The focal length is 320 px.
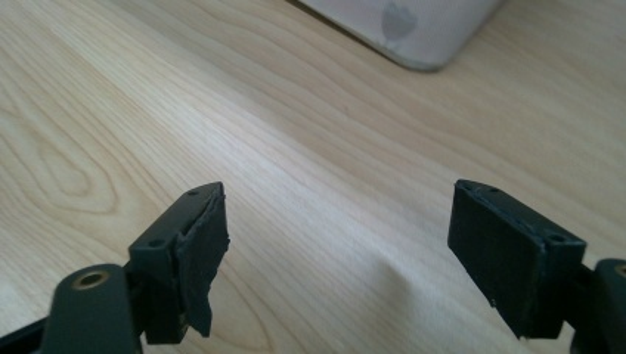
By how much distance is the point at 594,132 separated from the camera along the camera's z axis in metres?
0.172

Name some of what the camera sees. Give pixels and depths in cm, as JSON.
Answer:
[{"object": "bin", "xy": [405, 30], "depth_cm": 16.4}]

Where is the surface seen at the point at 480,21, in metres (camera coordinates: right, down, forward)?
(0.086, -0.080, 0.163)

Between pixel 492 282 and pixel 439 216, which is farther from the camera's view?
pixel 439 216

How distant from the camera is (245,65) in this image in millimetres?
169

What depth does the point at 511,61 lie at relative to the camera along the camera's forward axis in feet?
0.636

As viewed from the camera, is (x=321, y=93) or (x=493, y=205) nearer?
(x=493, y=205)

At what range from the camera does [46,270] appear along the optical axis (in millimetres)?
110

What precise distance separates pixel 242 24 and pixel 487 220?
0.168 metres

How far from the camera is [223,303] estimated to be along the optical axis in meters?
0.111

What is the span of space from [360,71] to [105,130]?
12.8 centimetres

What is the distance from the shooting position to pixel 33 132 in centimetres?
13.6

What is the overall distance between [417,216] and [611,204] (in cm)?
9.7

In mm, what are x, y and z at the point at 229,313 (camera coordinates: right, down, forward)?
(-28, 47, 110)

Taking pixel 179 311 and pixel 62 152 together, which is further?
pixel 62 152

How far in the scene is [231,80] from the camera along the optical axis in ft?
0.534

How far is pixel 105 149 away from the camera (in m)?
0.136

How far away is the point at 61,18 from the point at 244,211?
0.153 meters
